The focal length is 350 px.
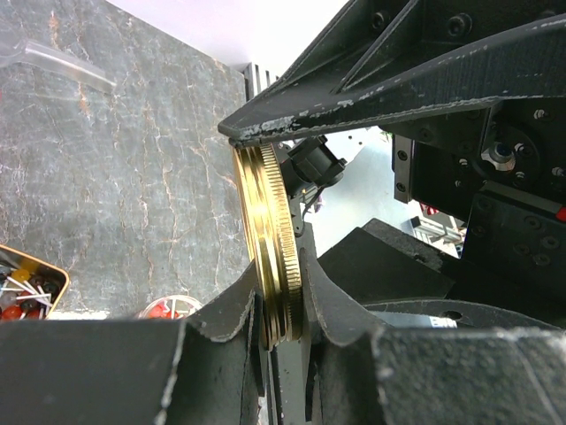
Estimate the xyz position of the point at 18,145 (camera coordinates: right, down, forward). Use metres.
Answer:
(-0.309, -0.078, 0.392)

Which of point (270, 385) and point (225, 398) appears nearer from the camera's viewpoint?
point (225, 398)

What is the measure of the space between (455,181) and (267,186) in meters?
0.10

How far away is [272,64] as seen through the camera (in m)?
0.79

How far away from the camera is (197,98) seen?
615 mm

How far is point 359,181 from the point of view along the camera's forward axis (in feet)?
2.81

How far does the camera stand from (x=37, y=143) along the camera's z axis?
0.41 m

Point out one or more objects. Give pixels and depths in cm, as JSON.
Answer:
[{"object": "round gold lid", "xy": [266, 222], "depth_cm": 10.1}]

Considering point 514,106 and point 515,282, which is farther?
point 515,282

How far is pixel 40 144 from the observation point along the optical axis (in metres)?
0.41

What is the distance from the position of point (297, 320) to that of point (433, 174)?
10.6 centimetres

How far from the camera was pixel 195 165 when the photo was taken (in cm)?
54.9

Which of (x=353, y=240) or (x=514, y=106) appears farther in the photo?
(x=353, y=240)

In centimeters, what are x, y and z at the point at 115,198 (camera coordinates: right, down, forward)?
(-22.1, -1.9, 44.1)

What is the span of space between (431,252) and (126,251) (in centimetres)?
37.0

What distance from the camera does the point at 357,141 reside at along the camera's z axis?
0.53 m

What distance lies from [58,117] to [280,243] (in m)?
0.46

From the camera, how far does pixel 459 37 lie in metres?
0.11
